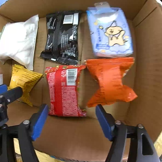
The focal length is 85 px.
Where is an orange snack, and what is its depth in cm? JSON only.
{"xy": [110, 80], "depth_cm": 10.5}
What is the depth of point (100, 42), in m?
0.11
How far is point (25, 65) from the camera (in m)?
0.14
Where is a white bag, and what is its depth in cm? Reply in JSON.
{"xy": [17, 41], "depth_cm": 11.0}
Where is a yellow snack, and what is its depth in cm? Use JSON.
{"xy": [24, 80], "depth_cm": 14.8}
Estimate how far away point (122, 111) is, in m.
0.14
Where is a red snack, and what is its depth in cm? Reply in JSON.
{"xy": [64, 90], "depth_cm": 14.2}
